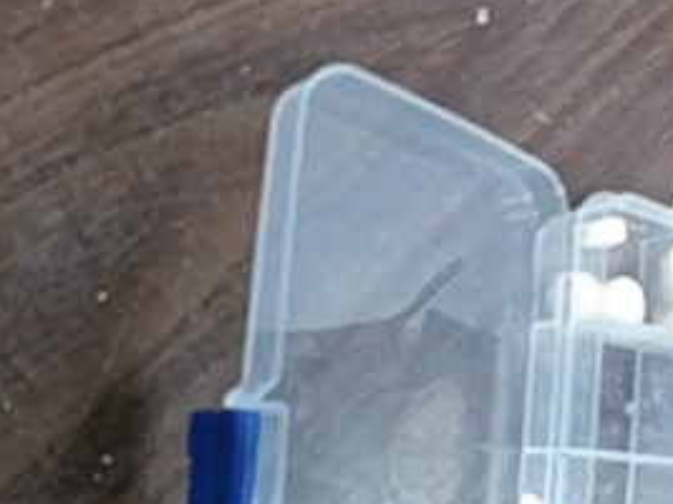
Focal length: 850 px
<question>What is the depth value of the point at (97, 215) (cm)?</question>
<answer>Close to 13.3 centimeters.</answer>
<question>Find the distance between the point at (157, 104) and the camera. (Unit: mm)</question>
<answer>It's 140 millimeters away.</answer>
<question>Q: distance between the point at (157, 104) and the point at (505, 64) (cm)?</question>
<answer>7.7 centimeters</answer>
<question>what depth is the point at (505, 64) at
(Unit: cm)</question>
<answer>Close to 17.6 centimeters.</answer>
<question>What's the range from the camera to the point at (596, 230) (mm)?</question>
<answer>Roughly 169 millimeters from the viewpoint.</answer>
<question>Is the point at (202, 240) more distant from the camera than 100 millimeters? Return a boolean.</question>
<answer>true</answer>
